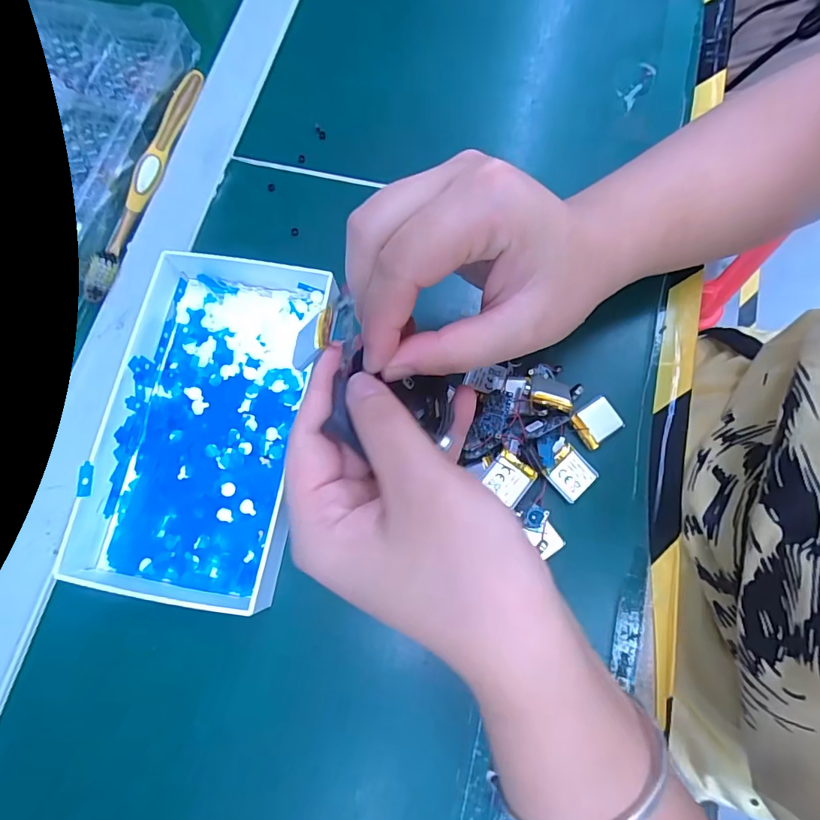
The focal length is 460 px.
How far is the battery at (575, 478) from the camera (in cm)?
23.5
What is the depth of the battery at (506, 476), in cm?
22.5
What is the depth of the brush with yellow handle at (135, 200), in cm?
29.4
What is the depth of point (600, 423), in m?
0.240
